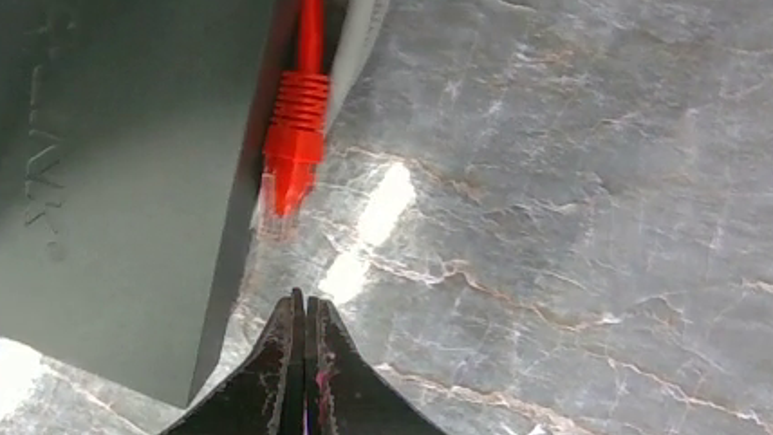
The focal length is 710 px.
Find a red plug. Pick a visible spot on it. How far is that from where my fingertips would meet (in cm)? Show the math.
Where the fingertips would meet: pixel (307, 315), depth: about 14.9 cm
Red plug: pixel (293, 143), depth: about 18.3 cm
Forward = object depth - fingertip depth = 18.3 - 14.9 = 3.4 cm
Right of the fingertips: about -0.4 cm
Down from the fingertips: about -4.0 cm
Straight-line distance = sqrt(forward^2 + right^2 + down^2) = sqrt(3.4^2 + (-0.4)^2 + (-4.0)^2) = 5.3 cm
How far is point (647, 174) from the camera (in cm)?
18.5
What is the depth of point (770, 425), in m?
0.210
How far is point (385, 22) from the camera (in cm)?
18.1
